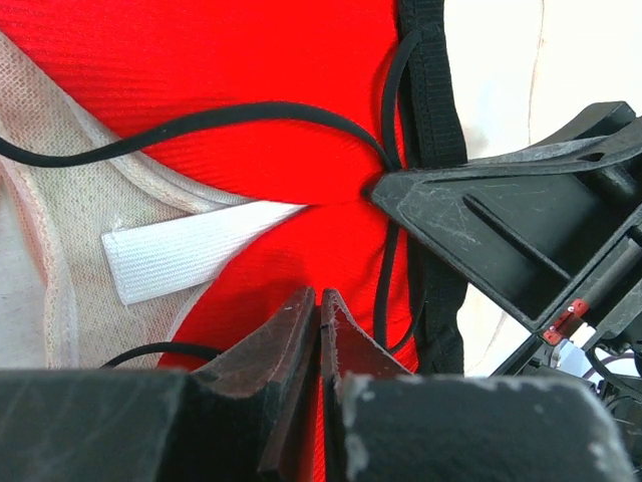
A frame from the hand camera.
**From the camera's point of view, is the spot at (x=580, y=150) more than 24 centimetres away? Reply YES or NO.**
NO

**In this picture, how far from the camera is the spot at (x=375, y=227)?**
approximately 18.3 centimetres

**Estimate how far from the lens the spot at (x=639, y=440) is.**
approximately 33.2 centimetres

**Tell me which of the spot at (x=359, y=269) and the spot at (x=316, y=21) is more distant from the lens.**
the spot at (x=359, y=269)

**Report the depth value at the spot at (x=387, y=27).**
approximately 16.6 centimetres

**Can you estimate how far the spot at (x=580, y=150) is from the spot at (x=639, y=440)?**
approximately 30.1 centimetres

